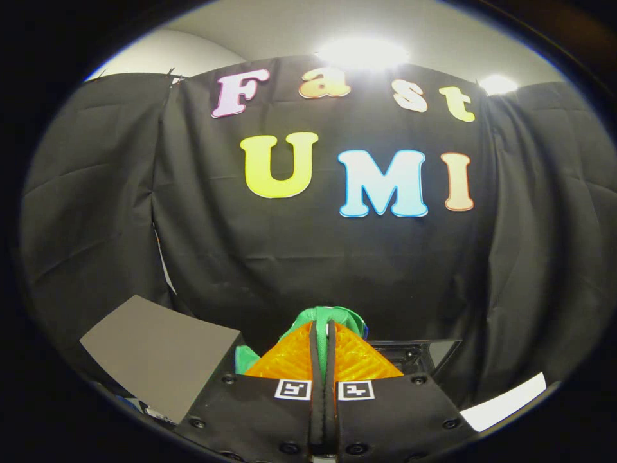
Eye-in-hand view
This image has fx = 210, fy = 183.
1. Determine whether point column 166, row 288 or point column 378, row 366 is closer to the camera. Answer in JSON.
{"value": "point column 378, row 366"}
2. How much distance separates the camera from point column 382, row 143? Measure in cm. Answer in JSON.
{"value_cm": 74.2}
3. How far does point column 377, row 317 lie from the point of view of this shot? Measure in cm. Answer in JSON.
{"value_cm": 87.9}
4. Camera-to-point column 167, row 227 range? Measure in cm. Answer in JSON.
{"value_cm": 85.1}
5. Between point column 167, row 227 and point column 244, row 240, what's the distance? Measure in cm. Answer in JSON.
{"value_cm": 41.0}
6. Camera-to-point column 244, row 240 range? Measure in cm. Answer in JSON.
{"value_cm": 90.0}
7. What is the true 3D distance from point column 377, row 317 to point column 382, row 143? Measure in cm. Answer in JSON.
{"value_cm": 89.4}
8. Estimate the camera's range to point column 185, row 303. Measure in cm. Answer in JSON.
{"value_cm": 94.9}
